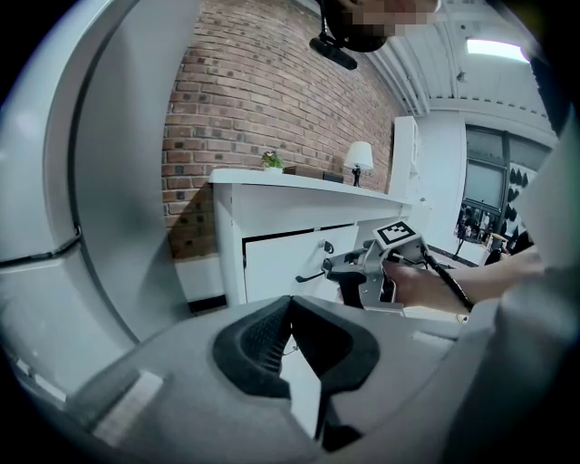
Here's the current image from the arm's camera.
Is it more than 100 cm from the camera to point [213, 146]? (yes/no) no
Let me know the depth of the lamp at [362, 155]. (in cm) It's 82.1 cm away.
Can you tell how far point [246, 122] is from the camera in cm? The depth is 58.7 cm.
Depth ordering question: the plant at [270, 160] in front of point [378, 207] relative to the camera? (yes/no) no
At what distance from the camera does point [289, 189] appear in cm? Around 21.2 cm.
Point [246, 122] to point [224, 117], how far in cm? Roughly 11.9 cm.
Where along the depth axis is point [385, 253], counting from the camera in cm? It's about 18.5 cm away.
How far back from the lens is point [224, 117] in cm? Roughly 52.0 cm.
